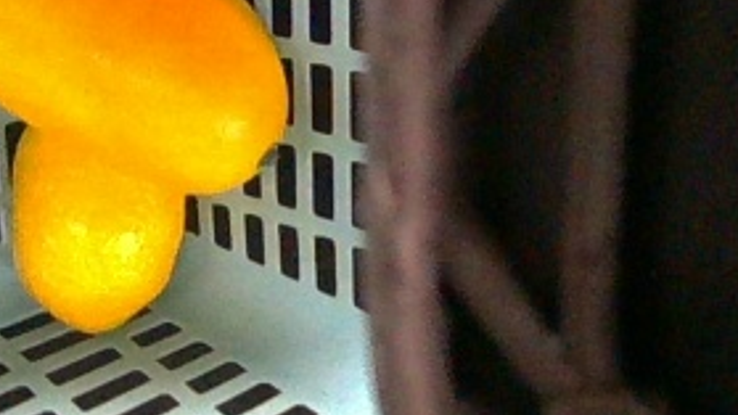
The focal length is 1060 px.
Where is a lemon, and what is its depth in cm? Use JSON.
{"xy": [96, 228], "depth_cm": 30.7}
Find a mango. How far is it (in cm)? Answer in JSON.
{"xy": [99, 33], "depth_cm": 27.5}
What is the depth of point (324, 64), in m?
0.29
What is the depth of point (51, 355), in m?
0.32
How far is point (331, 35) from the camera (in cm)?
28.6
